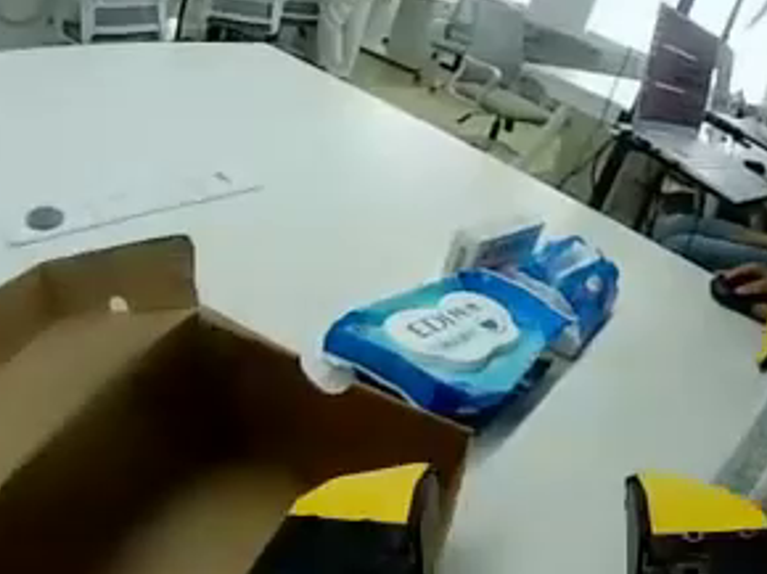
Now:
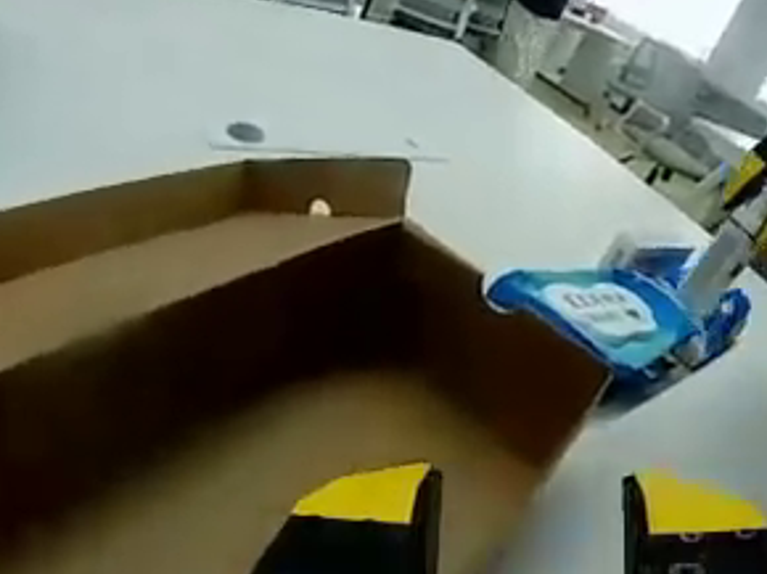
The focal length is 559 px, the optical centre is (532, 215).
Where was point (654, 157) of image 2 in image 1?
[493, 110]
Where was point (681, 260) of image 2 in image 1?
[531, 242]
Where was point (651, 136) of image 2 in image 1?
[486, 89]
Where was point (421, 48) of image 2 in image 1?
[232, 61]
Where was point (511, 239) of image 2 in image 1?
[346, 261]
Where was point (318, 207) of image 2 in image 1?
[117, 305]
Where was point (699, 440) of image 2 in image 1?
[594, 438]
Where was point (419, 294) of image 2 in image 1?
[242, 386]
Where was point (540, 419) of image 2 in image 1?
hidden
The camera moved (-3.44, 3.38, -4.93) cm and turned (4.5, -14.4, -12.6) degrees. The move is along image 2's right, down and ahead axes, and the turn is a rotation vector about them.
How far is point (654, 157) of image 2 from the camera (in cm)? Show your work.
In image 1: (493, 110)
Lens distortion: small
Corrected for the turn = (493, 110) rotated by (-4.5, 14.4, 12.6) degrees = (653, 163)
Shift in y = 163 − 157 = 6 px, too small to triangulate
Depth ≈ 302.4 cm
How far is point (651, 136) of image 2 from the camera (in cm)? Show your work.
In image 1: (486, 89)
Lens distortion: small
Corrected for the turn = (486, 89) rotated by (-4.5, 14.4, 12.6) degrees = (650, 141)
Shift in y = 141 − 136 = 5 px, too small to triangulate
Depth ≈ 307.3 cm
